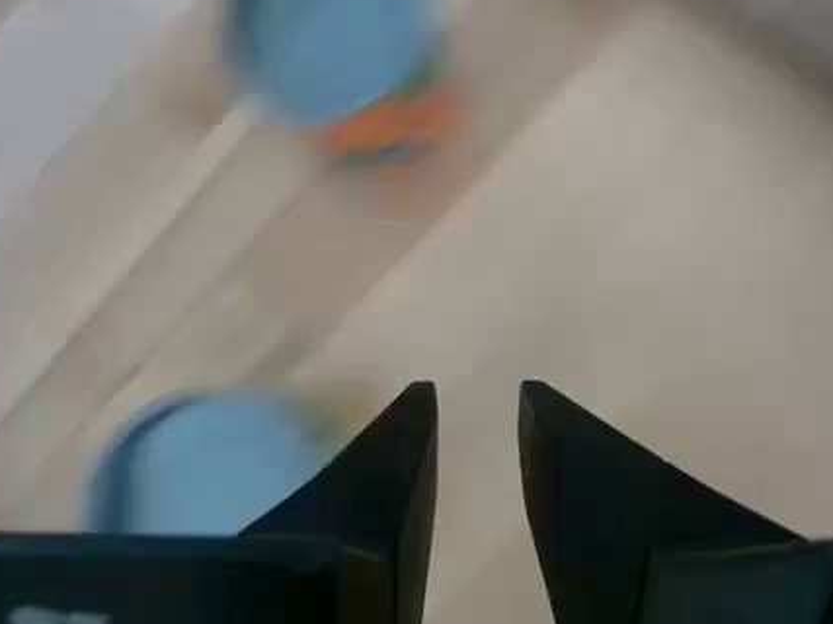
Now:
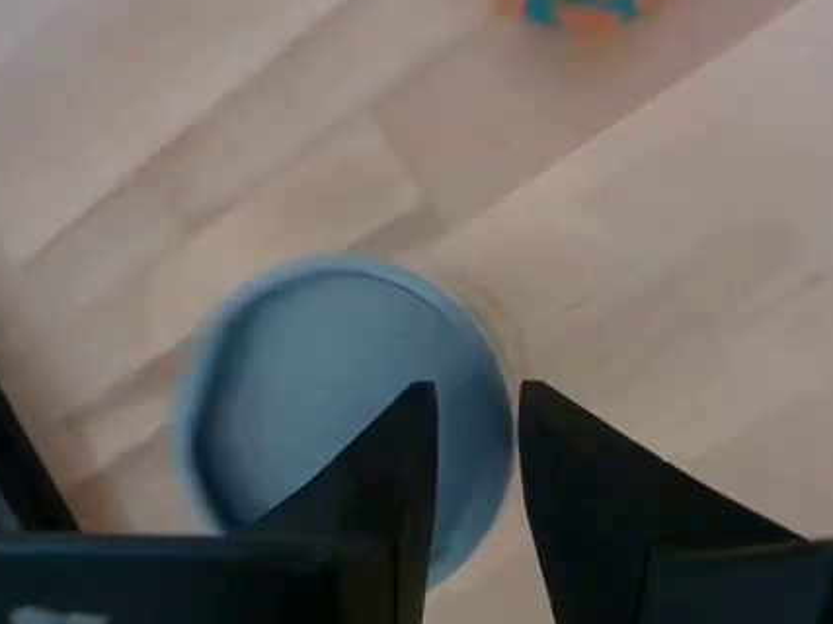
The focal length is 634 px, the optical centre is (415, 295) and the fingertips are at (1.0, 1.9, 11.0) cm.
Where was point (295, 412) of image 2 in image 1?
[188, 519]
